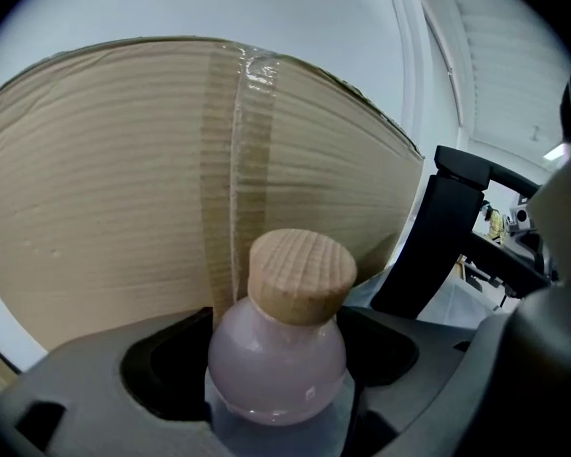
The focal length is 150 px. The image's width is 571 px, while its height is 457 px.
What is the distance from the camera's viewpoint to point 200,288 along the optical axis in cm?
9.4

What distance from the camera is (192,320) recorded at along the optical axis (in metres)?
0.072

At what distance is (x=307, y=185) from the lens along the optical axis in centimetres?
10.8

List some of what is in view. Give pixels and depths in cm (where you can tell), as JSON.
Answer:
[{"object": "raw wooden stopper", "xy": [302, 274]}, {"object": "bottle", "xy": [275, 370], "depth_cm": 5.9}, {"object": "cardboard", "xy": [98, 212]}]

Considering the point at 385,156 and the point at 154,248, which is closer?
the point at 154,248

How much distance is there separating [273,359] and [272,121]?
132 millimetres

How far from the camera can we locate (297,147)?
3.67 inches

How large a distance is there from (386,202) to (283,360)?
20.3 cm

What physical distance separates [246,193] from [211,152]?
31 millimetres

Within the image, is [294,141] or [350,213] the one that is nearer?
[294,141]

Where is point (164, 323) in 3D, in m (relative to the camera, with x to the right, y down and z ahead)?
(-0.066, 0.052, 0.060)

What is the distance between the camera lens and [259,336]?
0.065m

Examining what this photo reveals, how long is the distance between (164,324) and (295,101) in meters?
0.154

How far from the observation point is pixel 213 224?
8.5 cm

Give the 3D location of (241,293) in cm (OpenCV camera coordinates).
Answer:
(-3.6, 5.3, 11.4)

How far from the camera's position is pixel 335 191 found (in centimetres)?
12.3

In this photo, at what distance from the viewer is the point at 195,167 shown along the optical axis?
0.228 feet

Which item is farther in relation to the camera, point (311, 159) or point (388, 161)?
point (388, 161)
